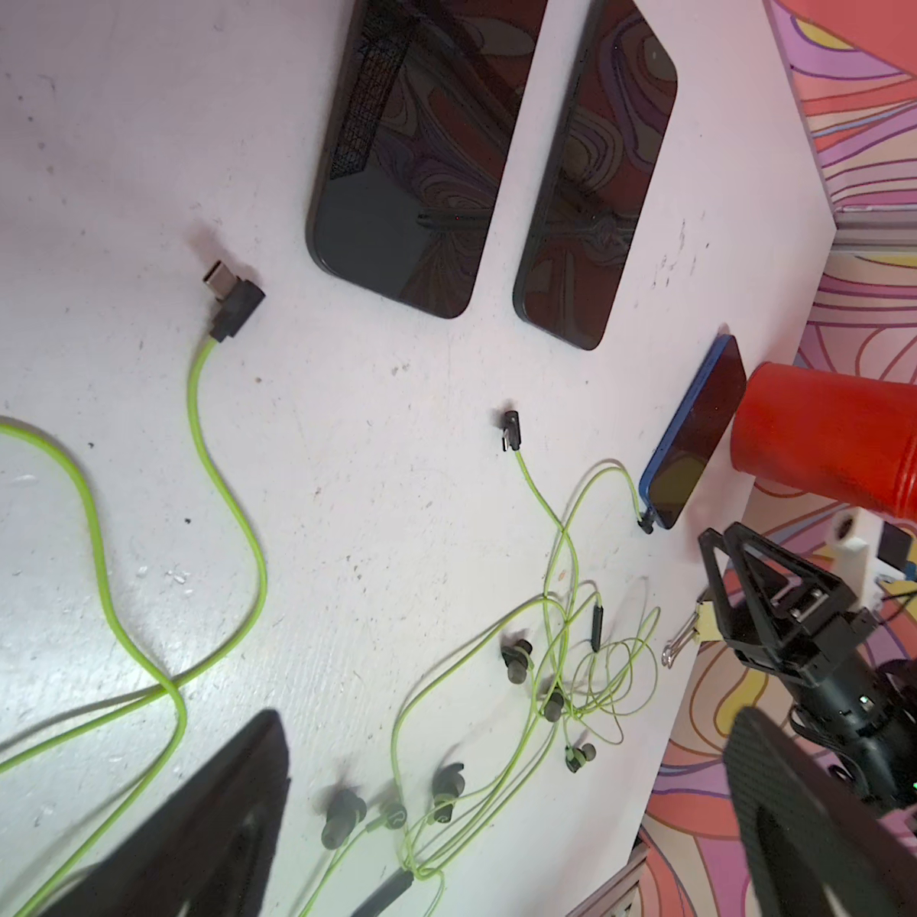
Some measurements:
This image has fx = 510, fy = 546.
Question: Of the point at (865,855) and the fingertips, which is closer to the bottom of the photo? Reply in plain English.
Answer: The point at (865,855) is nearer the bottom of the photo than the fingertips.

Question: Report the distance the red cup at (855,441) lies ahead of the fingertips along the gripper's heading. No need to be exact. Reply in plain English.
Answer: 12 inches more.

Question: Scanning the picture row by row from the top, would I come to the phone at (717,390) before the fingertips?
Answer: Yes.

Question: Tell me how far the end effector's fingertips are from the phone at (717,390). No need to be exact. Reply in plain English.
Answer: Distance is 15 inches.

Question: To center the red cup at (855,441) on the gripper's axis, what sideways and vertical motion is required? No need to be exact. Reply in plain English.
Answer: Move 11 inches to the right and 4 inches down.

